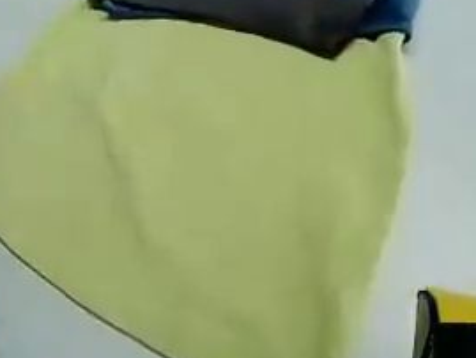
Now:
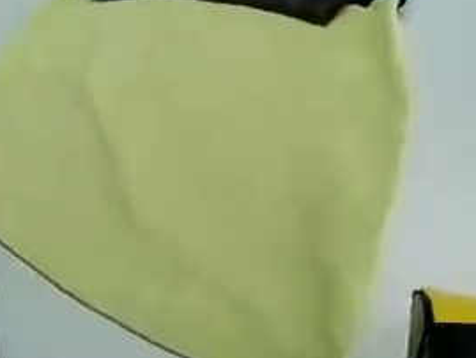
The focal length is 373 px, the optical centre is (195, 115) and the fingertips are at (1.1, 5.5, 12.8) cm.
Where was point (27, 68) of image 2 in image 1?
[39, 78]
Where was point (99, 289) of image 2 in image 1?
[108, 301]
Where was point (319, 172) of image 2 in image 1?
[320, 202]
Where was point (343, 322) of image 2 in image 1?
[338, 341]
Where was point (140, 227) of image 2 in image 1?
[149, 244]
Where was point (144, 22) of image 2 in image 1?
[156, 43]
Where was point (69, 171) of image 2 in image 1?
[82, 187]
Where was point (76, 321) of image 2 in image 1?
[85, 331]
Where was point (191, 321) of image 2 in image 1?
[196, 335]
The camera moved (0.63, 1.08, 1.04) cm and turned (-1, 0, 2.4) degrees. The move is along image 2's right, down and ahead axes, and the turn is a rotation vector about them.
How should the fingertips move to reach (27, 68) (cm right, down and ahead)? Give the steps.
In image 1: (39, 78)
Lens distortion: too large to triangulate
Depth ≈ 29.4 cm
Right of the camera ≈ -14.4 cm
Down from the camera ≈ -4.1 cm
Offset = (right, down, depth) − fingertips = (-14.4, -4.1, 29.4) − (1.1, 5.5, 12.8) = (-15.5, -9.6, 16.6) cm
Between the fingers? no
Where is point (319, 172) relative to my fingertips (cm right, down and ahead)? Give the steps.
In image 1: (320, 202)
Lens distortion: too large to triangulate
Depth ≈ 16.3 cm
Right of the camera ≈ 5.7 cm
Down from the camera ≈ 2.6 cm
Offset = (right, down, depth) − fingertips = (5.7, 2.6, 16.3) − (1.1, 5.5, 12.8) = (4.6, -2.9, 3.5) cm
Between the fingers? no
